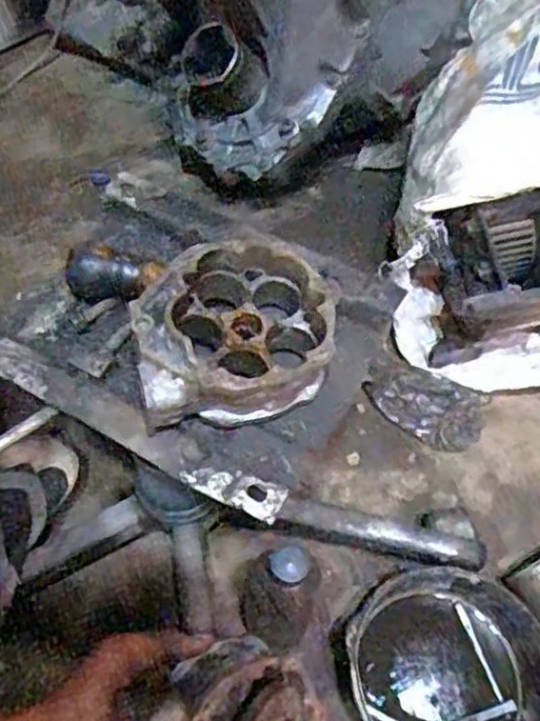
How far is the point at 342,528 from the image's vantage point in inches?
27.39

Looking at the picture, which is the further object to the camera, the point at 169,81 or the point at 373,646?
the point at 169,81

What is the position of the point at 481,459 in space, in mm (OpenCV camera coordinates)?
(256, 119, 830)

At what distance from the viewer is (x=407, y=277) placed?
2.717ft

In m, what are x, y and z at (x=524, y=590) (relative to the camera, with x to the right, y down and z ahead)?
(0.265, 0.239, 0.723)

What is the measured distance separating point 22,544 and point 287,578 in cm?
31.4

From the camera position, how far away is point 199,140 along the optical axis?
91.5 cm

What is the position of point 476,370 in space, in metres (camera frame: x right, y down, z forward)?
(0.272, 0.012, 0.900)

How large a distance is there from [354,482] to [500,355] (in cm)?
26.7

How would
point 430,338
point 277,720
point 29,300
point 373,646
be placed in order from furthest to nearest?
point 430,338, point 373,646, point 29,300, point 277,720

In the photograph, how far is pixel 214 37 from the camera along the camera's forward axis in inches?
33.56

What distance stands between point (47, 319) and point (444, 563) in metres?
0.480

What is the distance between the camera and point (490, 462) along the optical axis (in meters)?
0.835

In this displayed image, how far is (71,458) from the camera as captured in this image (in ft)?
2.515

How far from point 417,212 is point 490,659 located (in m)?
0.479

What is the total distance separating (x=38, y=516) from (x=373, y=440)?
399mm

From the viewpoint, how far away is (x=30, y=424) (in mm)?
392

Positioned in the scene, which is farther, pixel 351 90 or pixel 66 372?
pixel 351 90

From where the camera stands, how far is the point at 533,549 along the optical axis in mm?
784

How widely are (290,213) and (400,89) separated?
0.786 ft

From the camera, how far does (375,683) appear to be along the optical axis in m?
0.710

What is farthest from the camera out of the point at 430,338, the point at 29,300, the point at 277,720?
the point at 430,338

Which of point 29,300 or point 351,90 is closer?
point 29,300
